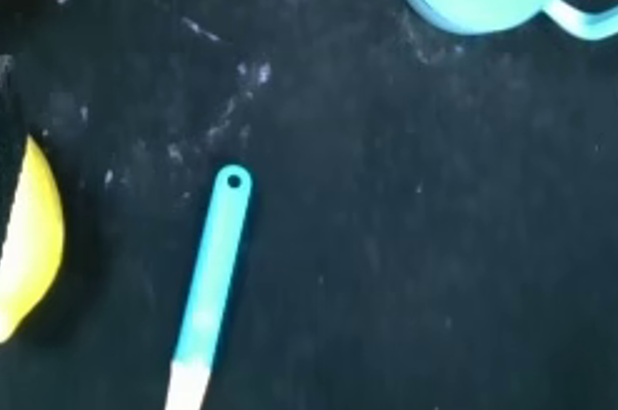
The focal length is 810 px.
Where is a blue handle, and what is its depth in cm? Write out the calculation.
Pixel: (231, 191)
Edge pixels: (192, 364), (238, 165)
Span in pixels = √((238 − 192)² + (364 − 165)²) = 204 px
Physical span ≈ 7.7 cm
Distance = focal length × physical span ÷ span in pixels = 810 × 7.7 ÷ 204 = 30.6 cm
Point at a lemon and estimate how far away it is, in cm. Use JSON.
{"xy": [36, 228], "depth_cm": 26.6}
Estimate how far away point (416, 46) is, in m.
0.369
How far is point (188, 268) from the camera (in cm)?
32.0
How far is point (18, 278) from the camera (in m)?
0.264
